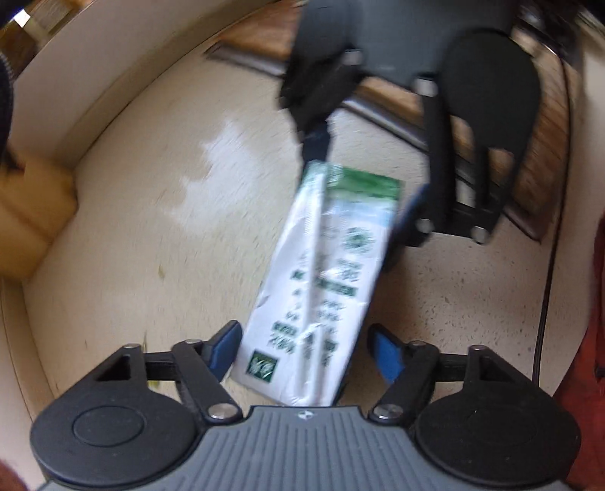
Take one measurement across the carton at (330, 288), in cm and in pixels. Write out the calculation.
Real span ≈ 4.7 cm
Edges: (269, 267), (369, 302)
Span in the image = √((369 - 269)² + (302 - 267)²) = 106 px
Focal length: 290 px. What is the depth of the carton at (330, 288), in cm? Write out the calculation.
Distance = focal length · real span / span in the image = 290 · 4.7 / 106 = 12.9 cm
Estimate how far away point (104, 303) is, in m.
0.214
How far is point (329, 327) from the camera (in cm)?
11.9
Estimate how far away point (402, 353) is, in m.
0.100
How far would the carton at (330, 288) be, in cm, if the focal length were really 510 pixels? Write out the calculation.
Distance = focal length · real span / span in the image = 510 · 4.7 / 106 = 22.6 cm
